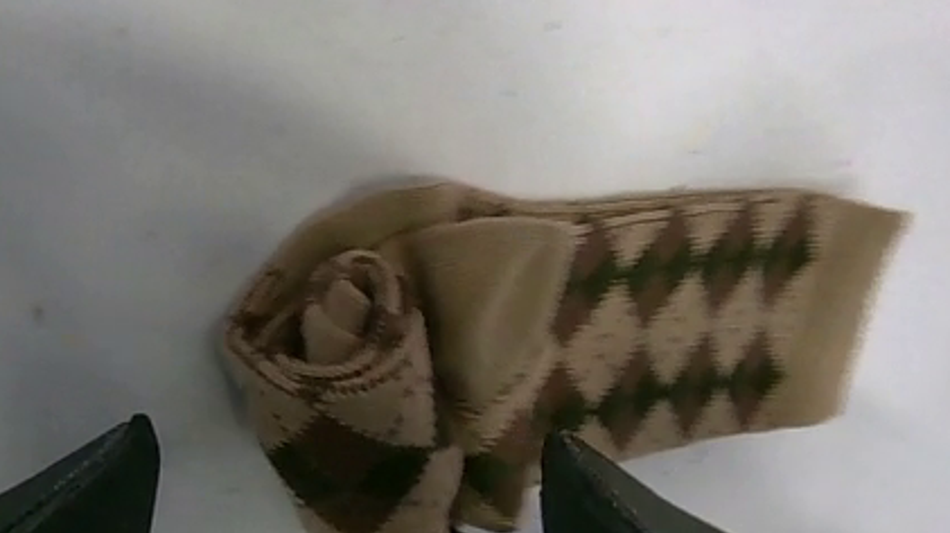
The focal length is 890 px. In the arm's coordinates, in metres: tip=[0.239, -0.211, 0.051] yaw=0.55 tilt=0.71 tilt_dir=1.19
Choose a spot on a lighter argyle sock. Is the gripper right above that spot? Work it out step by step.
Lighter argyle sock: pixel (409, 360)
Going straight down, the gripper lands at: (281, 386)
Offset right in the image ≈ 0.023 m
Offset up in the image ≈ 0.003 m
Image right, in the arm's axes = (cos(yaw), sin(yaw)) = (cos(0.55), sin(0.55)) = (0.853, 0.523)
Image up, in the arm's axes = (-sin(yaw), cos(yaw)) = (-0.523, 0.853)
Move = offset right × image right + offset up × image up = 0.023 × (0.853, 0.523) + 0.003 × (-0.523, 0.853) = (0.018, 0.015) m
Goal = tip + move = (0.239, -0.211) + (0.018, 0.015) = (0.257, -0.196) m
Distance to move = √(0.018² + 0.015²) = 0.023 m
Lined up (within 0.02 m)? 0.023 ≥ 0.02, so no
